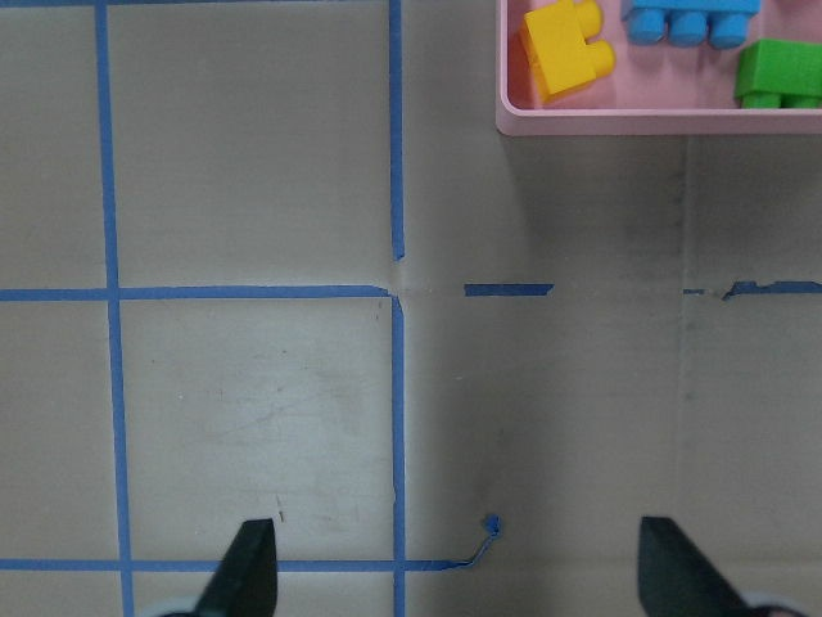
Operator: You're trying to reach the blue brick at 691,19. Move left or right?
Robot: Looks like right.
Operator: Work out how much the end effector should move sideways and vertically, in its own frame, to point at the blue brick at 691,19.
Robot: Move 7.6 in to the right and 9.5 in up.
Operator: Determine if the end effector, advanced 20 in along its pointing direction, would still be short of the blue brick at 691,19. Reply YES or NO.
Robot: NO
